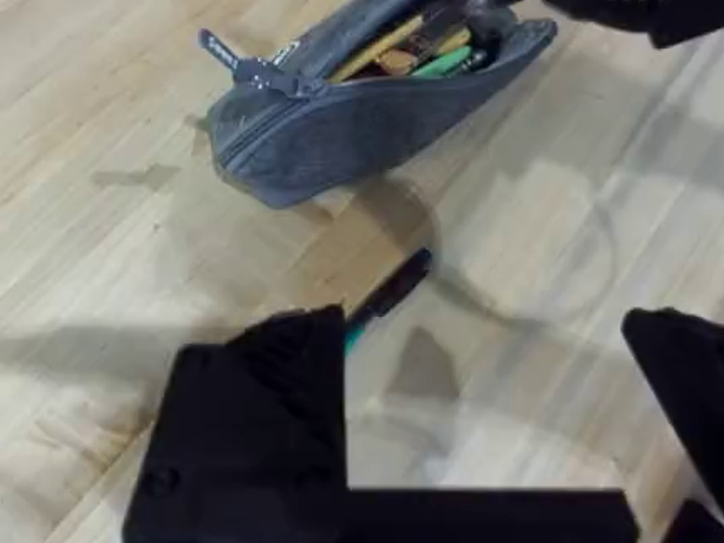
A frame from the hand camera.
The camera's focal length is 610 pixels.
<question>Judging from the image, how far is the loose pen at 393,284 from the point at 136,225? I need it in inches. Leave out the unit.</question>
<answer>6.4</answer>
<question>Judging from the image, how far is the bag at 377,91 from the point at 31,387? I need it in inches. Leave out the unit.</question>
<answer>9.6</answer>
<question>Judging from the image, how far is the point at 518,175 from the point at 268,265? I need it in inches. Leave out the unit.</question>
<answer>7.8</answer>
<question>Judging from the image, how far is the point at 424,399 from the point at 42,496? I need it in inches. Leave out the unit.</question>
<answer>8.8</answer>
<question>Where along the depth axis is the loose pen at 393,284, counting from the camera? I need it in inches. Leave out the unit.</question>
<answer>15.5</answer>
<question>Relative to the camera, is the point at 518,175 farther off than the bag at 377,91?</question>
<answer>yes</answer>
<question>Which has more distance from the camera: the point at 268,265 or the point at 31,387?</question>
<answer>point at 268,265</answer>
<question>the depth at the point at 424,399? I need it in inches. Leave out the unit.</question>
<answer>15.5</answer>
